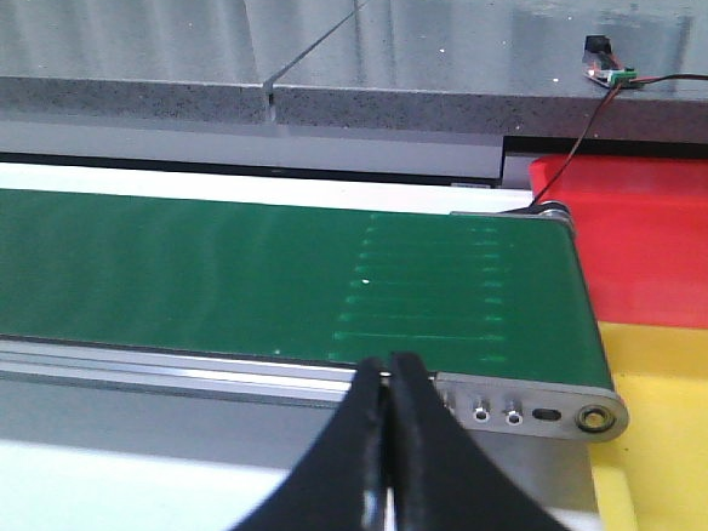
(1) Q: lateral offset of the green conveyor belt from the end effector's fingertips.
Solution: For the green conveyor belt: 0.046 m to the right.
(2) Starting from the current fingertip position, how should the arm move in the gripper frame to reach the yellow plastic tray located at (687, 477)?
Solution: 0.144 m to the right, 0.140 m down and 0.137 m forward in the hand's frame.
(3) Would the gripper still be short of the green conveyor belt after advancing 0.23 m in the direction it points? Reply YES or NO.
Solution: NO.
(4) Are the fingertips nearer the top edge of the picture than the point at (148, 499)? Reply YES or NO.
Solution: YES.
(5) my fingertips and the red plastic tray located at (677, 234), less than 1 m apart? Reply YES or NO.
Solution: YES.
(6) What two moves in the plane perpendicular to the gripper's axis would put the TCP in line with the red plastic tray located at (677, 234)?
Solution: Aligning the claw with the red plastic tray located at (677, 234) in the gripper's frame takes 0.235 m to the right and 0.098 m down.
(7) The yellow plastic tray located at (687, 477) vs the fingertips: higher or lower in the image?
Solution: In the image, the yellow plastic tray located at (687, 477) appears lower than the fingertips.
